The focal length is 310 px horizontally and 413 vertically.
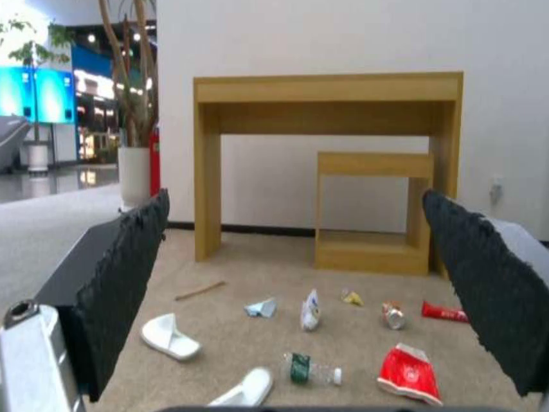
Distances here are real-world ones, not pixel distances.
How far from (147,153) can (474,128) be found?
2.342m

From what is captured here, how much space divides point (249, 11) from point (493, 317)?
88.08 inches

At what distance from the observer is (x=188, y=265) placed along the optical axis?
1.643m

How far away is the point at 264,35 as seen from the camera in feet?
6.830

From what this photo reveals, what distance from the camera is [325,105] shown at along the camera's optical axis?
5.585 ft

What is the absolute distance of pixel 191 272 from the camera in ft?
5.087

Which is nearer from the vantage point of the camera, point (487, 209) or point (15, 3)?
point (487, 209)

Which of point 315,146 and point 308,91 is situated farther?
point 315,146

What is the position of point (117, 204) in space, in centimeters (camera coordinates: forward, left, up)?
(322.8, 164.6, 1.6)

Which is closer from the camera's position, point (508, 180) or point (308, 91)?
point (308, 91)

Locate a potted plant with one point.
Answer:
(132, 126)

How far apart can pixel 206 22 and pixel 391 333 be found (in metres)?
1.879

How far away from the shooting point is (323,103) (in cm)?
169.0

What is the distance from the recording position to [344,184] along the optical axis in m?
2.103

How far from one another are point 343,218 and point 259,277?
2.804 feet

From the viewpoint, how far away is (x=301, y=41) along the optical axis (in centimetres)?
205.5

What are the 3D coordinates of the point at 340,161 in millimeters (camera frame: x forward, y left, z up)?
(1543, -326, 166)

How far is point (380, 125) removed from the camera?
1774 millimetres
